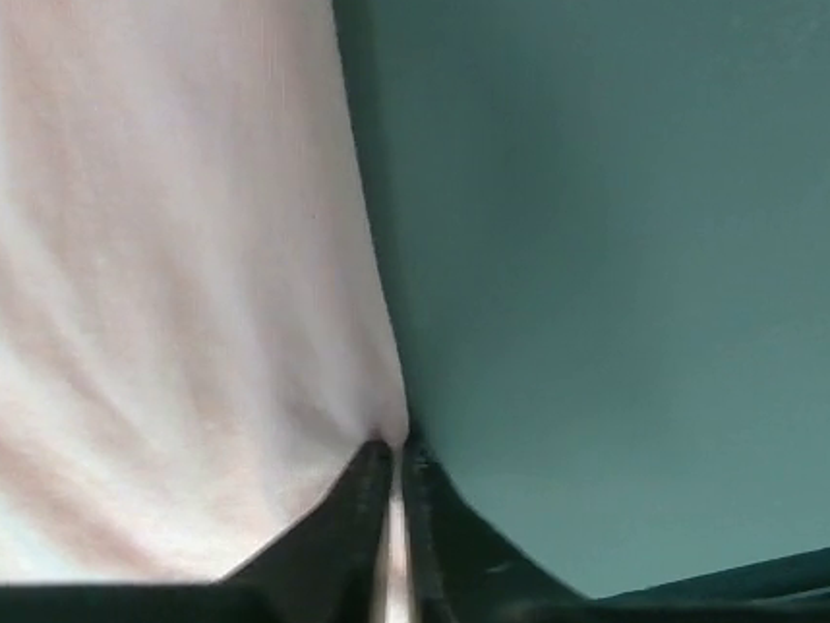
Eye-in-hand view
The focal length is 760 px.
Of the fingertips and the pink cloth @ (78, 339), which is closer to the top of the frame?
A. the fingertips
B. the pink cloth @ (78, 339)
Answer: B
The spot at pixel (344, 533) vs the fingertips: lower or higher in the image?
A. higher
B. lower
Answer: B
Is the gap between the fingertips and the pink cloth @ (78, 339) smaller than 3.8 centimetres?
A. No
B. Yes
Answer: A
